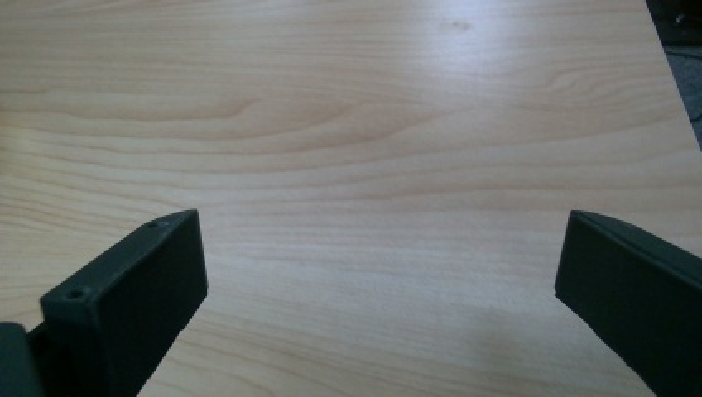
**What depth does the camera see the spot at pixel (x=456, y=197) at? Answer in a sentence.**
Along the camera's viewing axis, the spot at pixel (x=456, y=197) is 14.9 centimetres out.

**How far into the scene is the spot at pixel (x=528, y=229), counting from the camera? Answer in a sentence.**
Looking through the camera, the spot at pixel (x=528, y=229) is about 13.9 centimetres away.

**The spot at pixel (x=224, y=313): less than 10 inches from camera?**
yes

